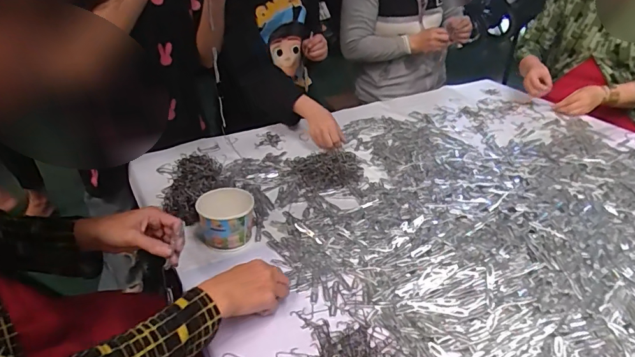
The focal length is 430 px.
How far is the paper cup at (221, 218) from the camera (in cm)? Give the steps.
Edges: (224, 187), (224, 250)
True size ≈ 10.7 cm
Apparent size = 250 - 187 = 63 px
Depth = focal length · true size / apparent size = 430 · 10.7 / 63 = 73.0 cm
